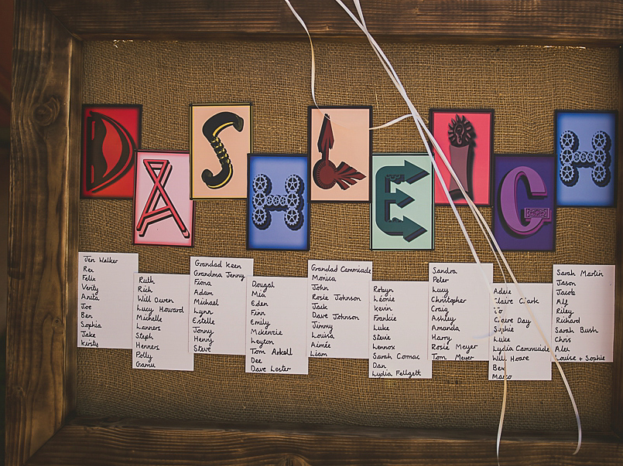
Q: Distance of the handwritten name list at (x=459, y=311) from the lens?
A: The handwritten name list at (x=459, y=311) sits about 78.8 cm away.
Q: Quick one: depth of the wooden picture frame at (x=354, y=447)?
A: 76.3 cm from the camera.
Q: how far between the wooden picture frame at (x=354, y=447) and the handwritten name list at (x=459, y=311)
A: roughly 26.2 cm
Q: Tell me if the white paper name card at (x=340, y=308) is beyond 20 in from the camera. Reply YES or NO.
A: YES
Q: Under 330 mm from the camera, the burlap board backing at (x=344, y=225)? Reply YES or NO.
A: NO
